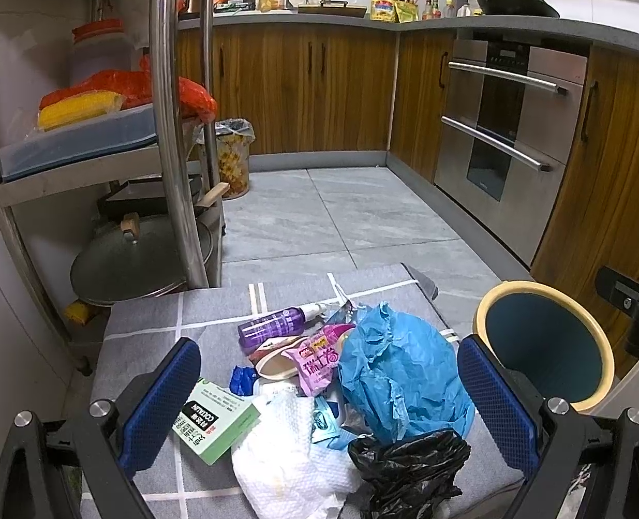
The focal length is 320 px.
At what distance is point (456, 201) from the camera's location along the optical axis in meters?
1.10

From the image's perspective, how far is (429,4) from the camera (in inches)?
52.27

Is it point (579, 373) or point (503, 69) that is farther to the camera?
point (503, 69)

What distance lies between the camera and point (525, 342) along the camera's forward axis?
0.50 meters

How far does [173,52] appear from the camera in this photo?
30.2 cm

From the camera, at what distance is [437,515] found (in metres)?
0.22

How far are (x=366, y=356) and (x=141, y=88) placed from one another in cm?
52.1

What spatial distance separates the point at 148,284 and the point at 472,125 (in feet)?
3.41

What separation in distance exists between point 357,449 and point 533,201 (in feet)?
2.63

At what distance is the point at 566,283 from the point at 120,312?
3.143 feet

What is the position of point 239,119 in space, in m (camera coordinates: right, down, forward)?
(-0.358, -0.617, 1.282)

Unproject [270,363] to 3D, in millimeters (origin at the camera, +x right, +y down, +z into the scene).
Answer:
(-53, 111, 325)

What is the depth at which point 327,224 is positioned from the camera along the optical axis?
3.774 ft

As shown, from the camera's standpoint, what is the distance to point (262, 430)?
0.25 metres

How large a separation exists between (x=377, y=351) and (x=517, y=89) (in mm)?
841

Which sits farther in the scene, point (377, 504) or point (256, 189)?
point (256, 189)

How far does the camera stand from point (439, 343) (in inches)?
13.60

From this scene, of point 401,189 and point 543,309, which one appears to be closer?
point 543,309

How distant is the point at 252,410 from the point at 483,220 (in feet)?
3.12

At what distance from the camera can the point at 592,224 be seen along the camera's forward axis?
1.729 ft

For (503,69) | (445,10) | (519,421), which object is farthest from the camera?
(445,10)

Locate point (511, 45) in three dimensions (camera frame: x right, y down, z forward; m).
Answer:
(0.549, -0.613, 0.636)

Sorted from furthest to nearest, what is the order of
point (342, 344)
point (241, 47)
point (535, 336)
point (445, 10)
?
1. point (445, 10)
2. point (241, 47)
3. point (535, 336)
4. point (342, 344)
